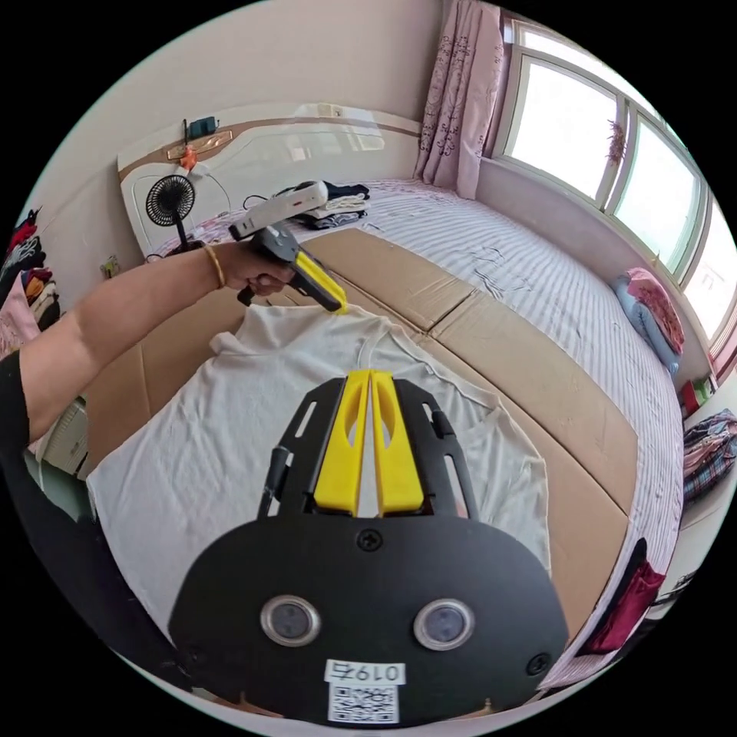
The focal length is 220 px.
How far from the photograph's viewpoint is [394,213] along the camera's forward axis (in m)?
1.008

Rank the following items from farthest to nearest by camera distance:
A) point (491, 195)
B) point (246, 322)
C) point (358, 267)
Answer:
point (491, 195) → point (358, 267) → point (246, 322)

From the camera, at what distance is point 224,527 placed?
0.232m

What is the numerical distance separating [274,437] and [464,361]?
0.399 metres

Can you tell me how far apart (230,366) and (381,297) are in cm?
39.3

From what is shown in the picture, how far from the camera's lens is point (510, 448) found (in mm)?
330

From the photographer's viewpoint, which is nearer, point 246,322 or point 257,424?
point 257,424

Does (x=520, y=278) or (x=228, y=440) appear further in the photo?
(x=520, y=278)

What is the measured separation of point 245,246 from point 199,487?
37.1 centimetres

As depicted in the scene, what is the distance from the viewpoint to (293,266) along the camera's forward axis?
0.894 ft

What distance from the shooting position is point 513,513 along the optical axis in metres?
0.267

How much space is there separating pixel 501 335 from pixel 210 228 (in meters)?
1.347

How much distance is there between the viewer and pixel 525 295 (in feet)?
2.257

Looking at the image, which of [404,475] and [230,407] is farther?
[230,407]

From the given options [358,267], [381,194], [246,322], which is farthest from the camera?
[381,194]

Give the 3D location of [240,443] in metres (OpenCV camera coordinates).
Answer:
(-0.206, 0.111, 0.308)

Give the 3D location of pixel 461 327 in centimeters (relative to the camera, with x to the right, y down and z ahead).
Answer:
(23.4, -11.7, 49.9)

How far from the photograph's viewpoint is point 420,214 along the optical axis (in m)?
1.041

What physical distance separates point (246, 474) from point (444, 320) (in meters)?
0.526

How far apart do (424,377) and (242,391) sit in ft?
1.125

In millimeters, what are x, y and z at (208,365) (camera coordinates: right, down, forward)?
(-324, -20, 373)

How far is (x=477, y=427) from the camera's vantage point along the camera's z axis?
352mm

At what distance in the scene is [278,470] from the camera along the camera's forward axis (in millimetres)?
67
